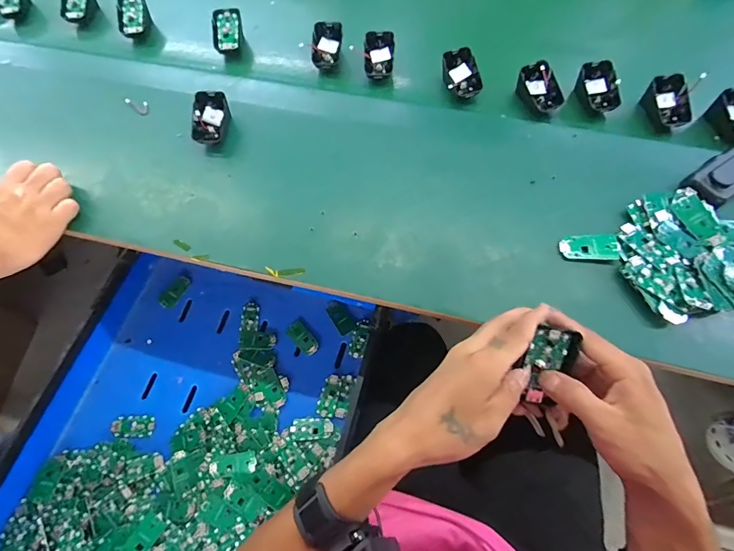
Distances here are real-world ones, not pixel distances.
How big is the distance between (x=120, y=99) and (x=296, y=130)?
0.942 ft

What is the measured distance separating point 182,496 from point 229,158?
18.95 inches

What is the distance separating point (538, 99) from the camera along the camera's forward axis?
0.549 m

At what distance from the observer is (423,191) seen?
1.654 feet

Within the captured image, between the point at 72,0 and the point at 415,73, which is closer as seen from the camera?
the point at 72,0

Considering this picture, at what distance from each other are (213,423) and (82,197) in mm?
376

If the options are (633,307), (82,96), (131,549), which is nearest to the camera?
(633,307)

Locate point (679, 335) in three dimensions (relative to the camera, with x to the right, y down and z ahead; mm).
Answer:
(336, 65, 419)

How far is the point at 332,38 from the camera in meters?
0.592

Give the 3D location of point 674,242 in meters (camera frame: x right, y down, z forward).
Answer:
(0.352, -0.038, 0.446)

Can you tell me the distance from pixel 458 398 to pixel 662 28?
3.275 feet

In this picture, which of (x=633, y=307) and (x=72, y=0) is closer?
(x=633, y=307)

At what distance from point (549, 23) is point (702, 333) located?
60.5 centimetres

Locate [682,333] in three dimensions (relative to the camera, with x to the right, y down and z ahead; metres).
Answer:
(0.340, 0.062, 0.419)

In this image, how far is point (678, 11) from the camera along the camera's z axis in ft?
2.550

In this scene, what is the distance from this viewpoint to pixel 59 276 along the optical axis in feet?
4.173

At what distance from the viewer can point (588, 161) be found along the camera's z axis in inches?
20.40

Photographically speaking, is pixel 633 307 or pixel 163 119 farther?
pixel 163 119

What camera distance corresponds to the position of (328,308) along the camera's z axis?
2.215ft

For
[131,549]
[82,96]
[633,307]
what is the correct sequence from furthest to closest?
[82,96] > [131,549] > [633,307]

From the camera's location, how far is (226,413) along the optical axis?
2.021ft

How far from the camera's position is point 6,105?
62.1cm

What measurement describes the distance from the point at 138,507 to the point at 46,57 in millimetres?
740
